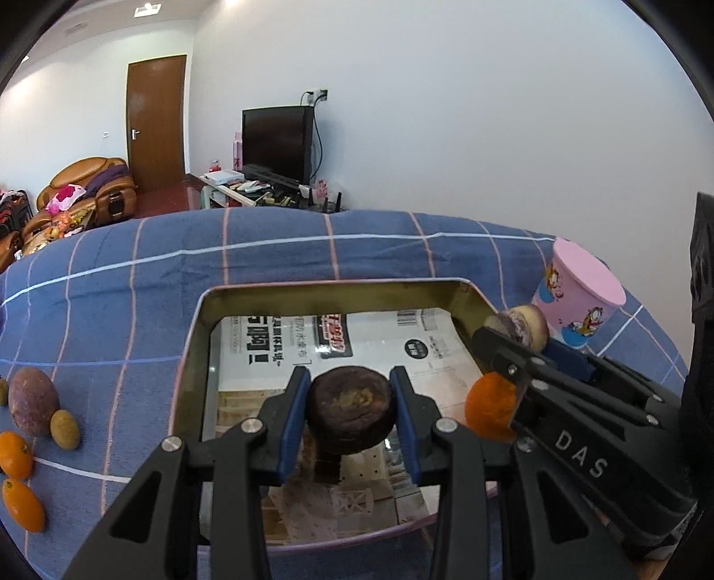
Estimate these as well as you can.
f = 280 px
**Does the dark fruit at (350,415) sit beyond the 7.8 inches mark from the camera? Return a boolean.**
false

**Give me the range from the camera to the tin at (197,330). Round it.**
Seen from the camera, the tin at (197,330) lies at a depth of 6 inches.

**Between the spot at pixel (470,231) and the spot at pixel (307,238), what's closest to the camera?**
Depth-wise, of the spot at pixel (470,231) and the spot at pixel (307,238), the nearer is the spot at pixel (307,238).

**Of the spot at pixel (430,224) and the spot at pixel (472,308), which has the smaller depth?**
Out of the spot at pixel (430,224) and the spot at pixel (472,308), closest to the camera is the spot at pixel (472,308).

